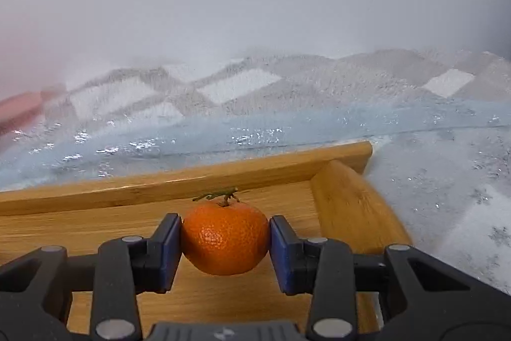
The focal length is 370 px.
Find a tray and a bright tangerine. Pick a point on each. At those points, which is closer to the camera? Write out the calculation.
Tray: pixel (150, 183), depth ≈ 23.7 cm
Bright tangerine: pixel (225, 238), depth ≈ 12.5 cm
Depths: 12.5 < 23.7
Answer: bright tangerine
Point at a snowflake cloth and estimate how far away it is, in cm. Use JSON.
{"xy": [505, 214], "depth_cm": 18.8}
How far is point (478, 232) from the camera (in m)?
0.183
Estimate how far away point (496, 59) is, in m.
0.378
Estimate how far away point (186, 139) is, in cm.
29.8
